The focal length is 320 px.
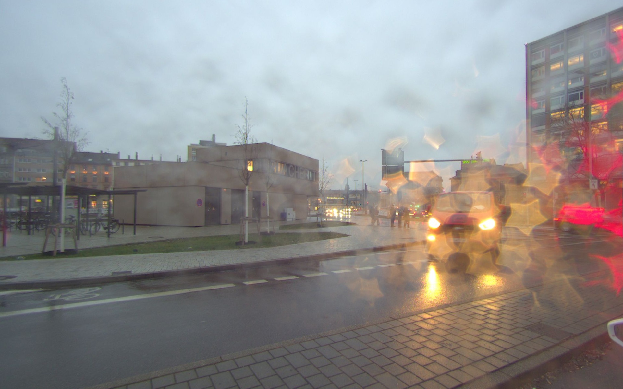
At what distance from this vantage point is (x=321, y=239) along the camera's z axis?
1358 cm

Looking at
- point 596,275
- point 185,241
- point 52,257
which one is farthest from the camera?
point 185,241

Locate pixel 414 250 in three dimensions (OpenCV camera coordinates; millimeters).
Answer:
(3123, 1580, 9881)

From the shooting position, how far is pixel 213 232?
18.9 meters

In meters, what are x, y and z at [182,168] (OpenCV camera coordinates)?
(-9.58, -2.02, 23.31)

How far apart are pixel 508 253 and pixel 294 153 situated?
29.6 m

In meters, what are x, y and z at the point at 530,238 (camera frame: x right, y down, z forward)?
(6.05, 1.12, 8.92)

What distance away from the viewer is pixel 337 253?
9966 mm

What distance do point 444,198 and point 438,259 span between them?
5.73ft

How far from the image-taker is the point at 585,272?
6275mm

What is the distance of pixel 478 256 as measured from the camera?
9.05 meters

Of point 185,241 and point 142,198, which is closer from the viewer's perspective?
point 185,241

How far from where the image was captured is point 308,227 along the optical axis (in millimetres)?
21725

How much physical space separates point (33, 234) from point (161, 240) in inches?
279

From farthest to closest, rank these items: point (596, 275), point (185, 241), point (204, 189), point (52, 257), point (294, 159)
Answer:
point (294, 159)
point (204, 189)
point (185, 241)
point (52, 257)
point (596, 275)

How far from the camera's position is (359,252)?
10223 millimetres

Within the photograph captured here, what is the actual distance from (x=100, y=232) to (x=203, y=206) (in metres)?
7.74

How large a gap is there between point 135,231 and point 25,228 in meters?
7.43

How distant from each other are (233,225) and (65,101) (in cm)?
1356

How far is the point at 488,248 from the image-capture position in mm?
9021

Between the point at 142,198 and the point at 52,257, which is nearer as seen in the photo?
the point at 52,257

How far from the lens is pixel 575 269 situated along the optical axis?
6.59 meters

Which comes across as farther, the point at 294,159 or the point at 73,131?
the point at 294,159
